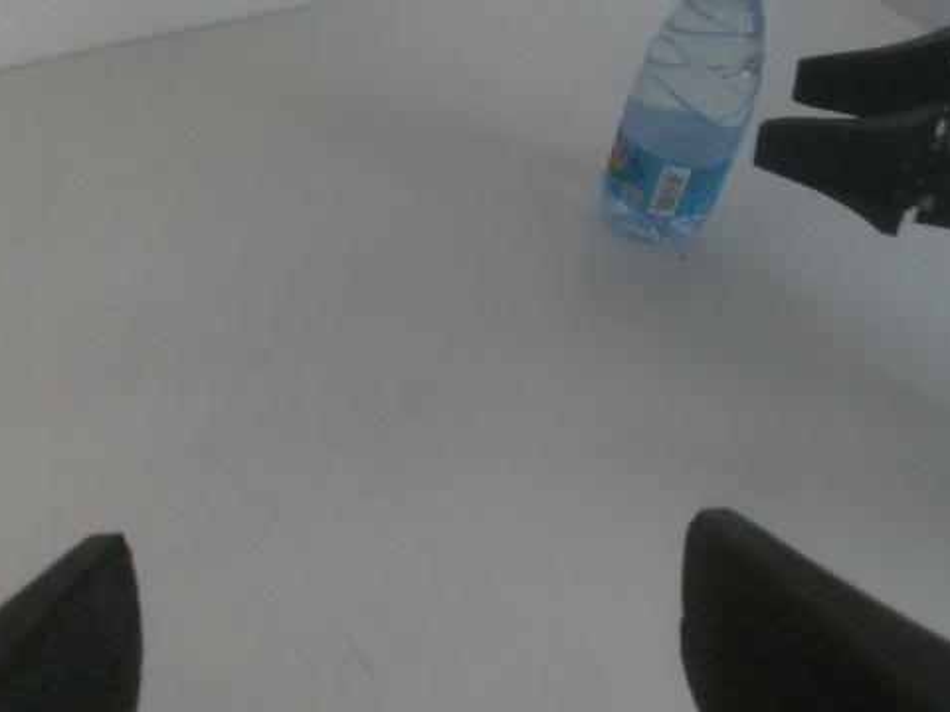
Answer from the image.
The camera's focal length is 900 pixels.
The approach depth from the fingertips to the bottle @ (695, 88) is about 36 centimetres.
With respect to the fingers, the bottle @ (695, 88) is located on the right.
